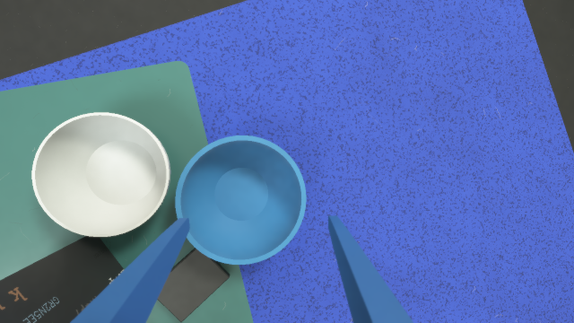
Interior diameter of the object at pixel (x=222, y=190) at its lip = 85 mm
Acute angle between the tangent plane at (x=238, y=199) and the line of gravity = 90 deg
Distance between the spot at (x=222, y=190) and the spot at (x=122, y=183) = 77 mm
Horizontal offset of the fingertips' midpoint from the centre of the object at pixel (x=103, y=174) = 99 mm
